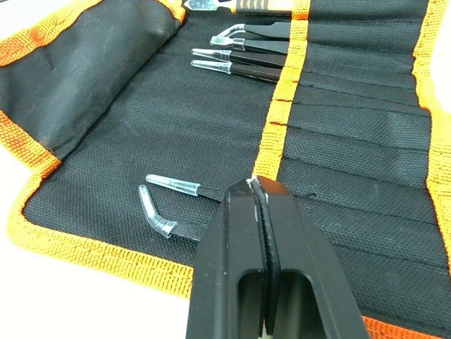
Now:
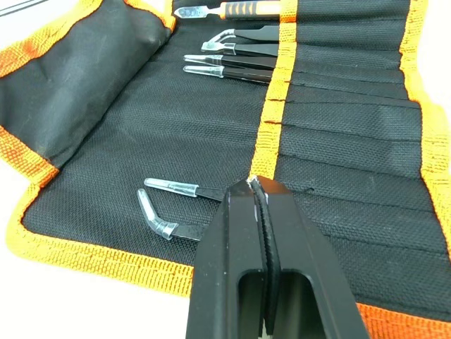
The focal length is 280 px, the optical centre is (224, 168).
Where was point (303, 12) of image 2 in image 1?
[316, 9]
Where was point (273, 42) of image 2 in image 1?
[283, 39]
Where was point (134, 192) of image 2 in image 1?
[135, 188]
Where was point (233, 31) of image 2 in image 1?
[243, 26]
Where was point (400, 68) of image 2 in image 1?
[412, 72]
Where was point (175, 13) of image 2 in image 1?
[185, 4]
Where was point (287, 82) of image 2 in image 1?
[295, 82]
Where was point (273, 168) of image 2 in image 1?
[275, 171]
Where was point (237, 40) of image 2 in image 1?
[246, 36]
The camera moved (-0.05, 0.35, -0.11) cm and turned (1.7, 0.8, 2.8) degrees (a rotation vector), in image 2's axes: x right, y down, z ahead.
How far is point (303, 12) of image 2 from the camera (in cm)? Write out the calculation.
Same point in image 1: (316, 9)
Lens distortion: small
With the camera's turn undone = (316, 9) rotated by (-1.7, -0.8, -2.8) degrees = (303, 16)
Parallax in y = 16 - 12 = 4 px, too small to triangulate
Depth by eye ≈ 16.3 cm
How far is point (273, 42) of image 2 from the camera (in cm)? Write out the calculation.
Same point in image 1: (283, 39)
Lens distortion: small
With the camera's turn undone = (283, 39) rotated by (-1.7, -0.8, -2.8) degrees = (272, 47)
Parallax in y = 47 - 42 = 5 px, too small to triangulate
Depth by eye ≈ 17.2 cm
